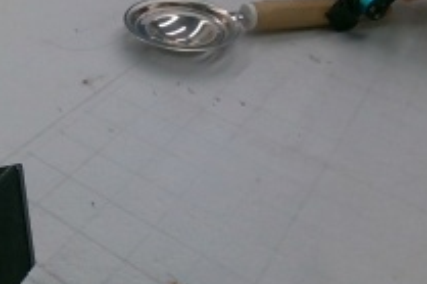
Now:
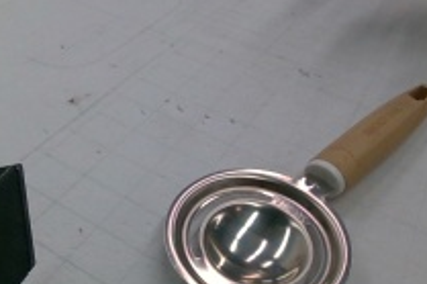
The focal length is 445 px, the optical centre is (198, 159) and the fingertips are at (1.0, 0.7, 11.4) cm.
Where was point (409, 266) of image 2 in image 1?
[415, 246]
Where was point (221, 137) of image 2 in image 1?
[232, 119]
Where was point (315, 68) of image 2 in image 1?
[326, 55]
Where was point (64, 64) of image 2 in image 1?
[78, 47]
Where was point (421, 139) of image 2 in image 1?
out of view
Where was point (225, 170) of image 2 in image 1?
[235, 150]
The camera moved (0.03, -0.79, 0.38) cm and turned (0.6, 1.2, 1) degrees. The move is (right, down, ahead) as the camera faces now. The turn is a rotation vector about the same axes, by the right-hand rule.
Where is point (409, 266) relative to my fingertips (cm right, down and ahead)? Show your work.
In image 1: (415, 246)
Lens distortion: small
Without the rotation = (415, 246) rotated by (-0.6, -1.2, -1) degrees = (406, 246)
Parallax in y = 246 - 266 = -20 px
Pixels from centre = 246 - 159 = 87 px
Depth = (focal length * move down - pixels from centre * move ahead) / parallax = (445 * (-0.79) - 87 * 0.38) / (-20) = (-351.55 - 33.06) / (-20) = -384.61 / (-20) = 19.2 cm
Right of the camera = (x - centre x) * depth / focal length = (409 - 198) * 19.2 / 445 = 9.1 cm
Down from the camera = (y - centre y) * depth / focal length = (266 - 159) * 19.2 / 445 = 4.6 cm
From the fingertips = (right, down, depth) - fingertips = (9.1, 4.6, 19.2) - (1.0, 0.7, 11.4) = (8.1, 3.9, 7.8) cm
If I closed now, would that point be between the fingertips? no
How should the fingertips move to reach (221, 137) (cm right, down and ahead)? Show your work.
In image 1: (232, 119)
Lens distortion: small
Without the rotation = (232, 119) rotated by (-0.6, -1.2, -1) degrees = (222, 123)
Parallax in y = 123 - 137 = -14 px
Pixels from centre = 123 - 159 = -36 px
Depth = (focal length * move down - pixels from centre * move ahead) / parallax = (445 * (-0.79) - (-36) * 0.38) / (-14) = (-351.55 - (-13.68)) / (-14) = -337.87 / (-14) = 24.1 cm
Right of the camera = (x - centre x) * depth / focal length = (221 - 198) * 24.1 / 445 = 1.2 cm
Down from the camera = (y - centre y) * depth / focal length = (137 - 159) * 24.1 / 445 = -1.2 cm
From the fingertips = (right, down, depth) - fingertips = (1.2, -1.2, 24.1) - (1.0, 0.7, 11.4) = (0.2, -1.9, 12.7) cm
If I closed now, would that point be between the fingertips? no
